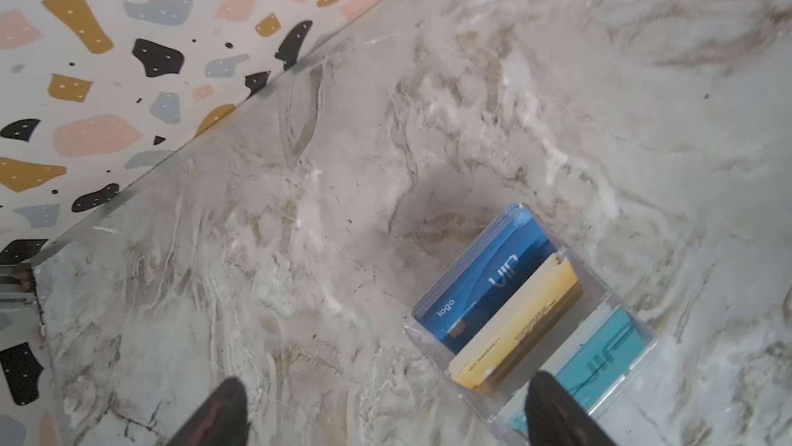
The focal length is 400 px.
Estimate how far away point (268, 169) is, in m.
0.361
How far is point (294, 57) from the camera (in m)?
0.398
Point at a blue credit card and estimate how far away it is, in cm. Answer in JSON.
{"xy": [514, 246], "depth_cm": 23.8}
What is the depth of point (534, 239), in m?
0.241
